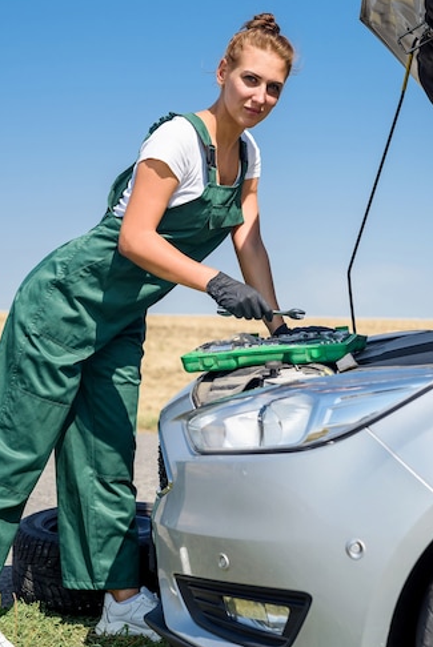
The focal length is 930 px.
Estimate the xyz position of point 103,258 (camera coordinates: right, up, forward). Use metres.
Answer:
(-0.37, 0.21, 3.07)

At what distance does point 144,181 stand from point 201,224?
30 centimetres

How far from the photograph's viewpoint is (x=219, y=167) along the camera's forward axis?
10.5 feet

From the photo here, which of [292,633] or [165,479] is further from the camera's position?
[165,479]

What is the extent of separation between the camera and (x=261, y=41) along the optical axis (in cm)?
307

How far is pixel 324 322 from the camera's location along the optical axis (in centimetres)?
3007

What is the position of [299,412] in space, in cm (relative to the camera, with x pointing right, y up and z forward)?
(19, -20, 214)

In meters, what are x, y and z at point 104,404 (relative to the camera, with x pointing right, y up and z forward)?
(-0.39, -0.28, 3.27)

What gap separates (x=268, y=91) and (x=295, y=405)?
4.44 ft

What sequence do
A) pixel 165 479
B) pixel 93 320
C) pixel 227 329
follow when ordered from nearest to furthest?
pixel 165 479
pixel 93 320
pixel 227 329

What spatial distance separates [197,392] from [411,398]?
751 mm

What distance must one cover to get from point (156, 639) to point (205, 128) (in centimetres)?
170

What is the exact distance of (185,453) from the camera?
2349 millimetres

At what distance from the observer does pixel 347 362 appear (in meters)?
2.64

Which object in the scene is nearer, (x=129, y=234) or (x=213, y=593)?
(x=213, y=593)

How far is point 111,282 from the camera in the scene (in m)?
3.10

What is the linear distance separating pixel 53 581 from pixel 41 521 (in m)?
0.38

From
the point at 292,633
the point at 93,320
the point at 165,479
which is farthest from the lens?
the point at 93,320

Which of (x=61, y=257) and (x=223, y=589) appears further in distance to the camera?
(x=61, y=257)

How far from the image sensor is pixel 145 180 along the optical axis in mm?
2924

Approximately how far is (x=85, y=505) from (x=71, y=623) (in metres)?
0.45

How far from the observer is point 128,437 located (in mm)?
3325

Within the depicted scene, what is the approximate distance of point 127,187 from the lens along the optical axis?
10.4 ft
